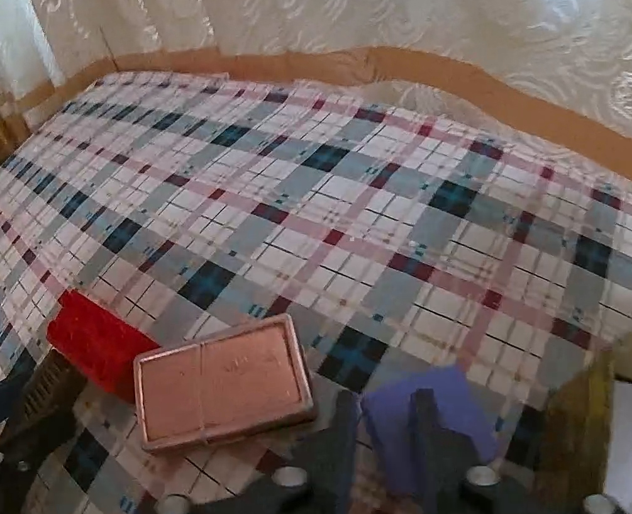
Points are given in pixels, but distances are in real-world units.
The distance separating point [228, 89] and point [255, 87] is roughly 30 millimeters.
From the viewpoint of this photo, point [307, 86] is 299 millimeters away.
Point [228, 89] sits 329 millimeters from the camera.
In camera coordinates, point [316, 424] has a depth of 141 millimeters.
